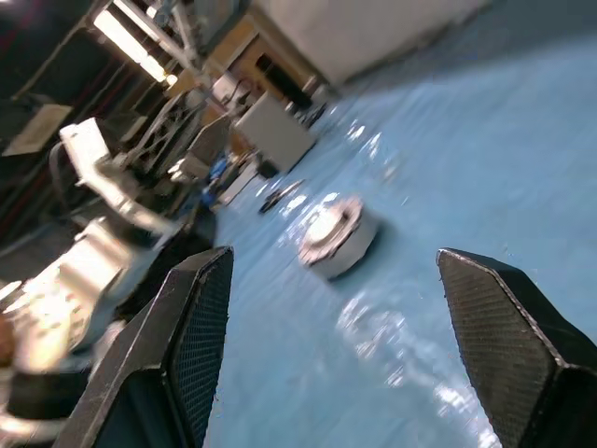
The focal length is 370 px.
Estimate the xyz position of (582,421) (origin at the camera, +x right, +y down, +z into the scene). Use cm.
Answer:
(4.6, 3.1, 5.9)

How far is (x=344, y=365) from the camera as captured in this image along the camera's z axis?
0.946 feet

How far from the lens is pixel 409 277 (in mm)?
302

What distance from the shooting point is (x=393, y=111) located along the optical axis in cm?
60.7

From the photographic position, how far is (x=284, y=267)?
0.507 meters

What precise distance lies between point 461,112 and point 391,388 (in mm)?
332

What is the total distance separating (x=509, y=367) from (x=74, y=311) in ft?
0.784

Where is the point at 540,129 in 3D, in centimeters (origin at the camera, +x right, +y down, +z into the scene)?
(20.6, -8.0, 30.4)

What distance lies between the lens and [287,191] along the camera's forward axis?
77.2 centimetres

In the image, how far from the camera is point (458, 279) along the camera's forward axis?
94mm

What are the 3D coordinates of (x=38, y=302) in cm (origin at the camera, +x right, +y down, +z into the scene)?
(-16.0, 4.9, 23.0)

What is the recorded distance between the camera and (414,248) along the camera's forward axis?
324mm

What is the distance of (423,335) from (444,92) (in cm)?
38.2

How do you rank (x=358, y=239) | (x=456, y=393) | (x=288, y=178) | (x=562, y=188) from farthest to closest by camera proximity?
(x=288, y=178) > (x=358, y=239) > (x=562, y=188) > (x=456, y=393)

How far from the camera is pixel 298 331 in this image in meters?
0.371

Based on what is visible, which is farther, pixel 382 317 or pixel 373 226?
pixel 373 226

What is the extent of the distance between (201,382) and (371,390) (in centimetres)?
20.8

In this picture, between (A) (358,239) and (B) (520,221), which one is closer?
(B) (520,221)

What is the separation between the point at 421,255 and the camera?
1.019ft

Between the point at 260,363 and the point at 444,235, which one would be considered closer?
the point at 444,235

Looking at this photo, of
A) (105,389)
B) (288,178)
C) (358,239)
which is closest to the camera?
(105,389)

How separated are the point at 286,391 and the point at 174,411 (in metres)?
0.280

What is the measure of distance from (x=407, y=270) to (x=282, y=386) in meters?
0.151
